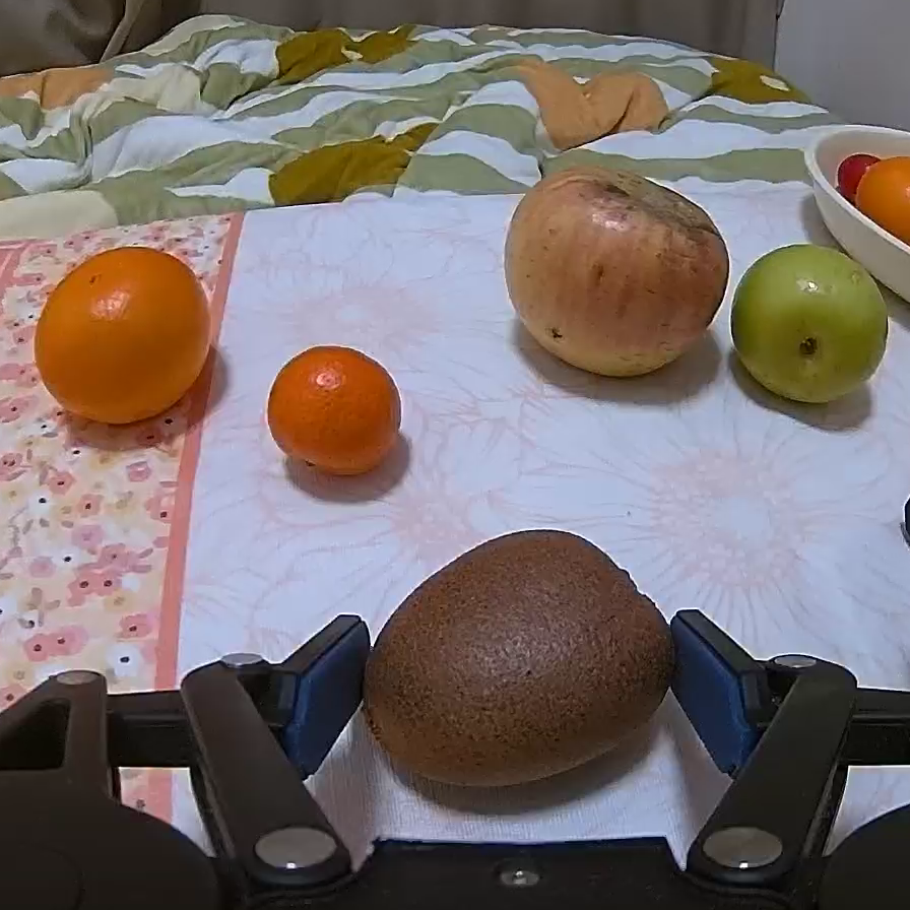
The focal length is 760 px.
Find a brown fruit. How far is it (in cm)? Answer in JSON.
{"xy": [528, 655], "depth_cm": 13.0}
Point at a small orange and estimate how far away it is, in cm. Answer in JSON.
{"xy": [122, 334], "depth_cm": 19.7}
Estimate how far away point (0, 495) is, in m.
0.20
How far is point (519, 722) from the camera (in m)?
0.13
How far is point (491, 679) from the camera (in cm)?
12.9
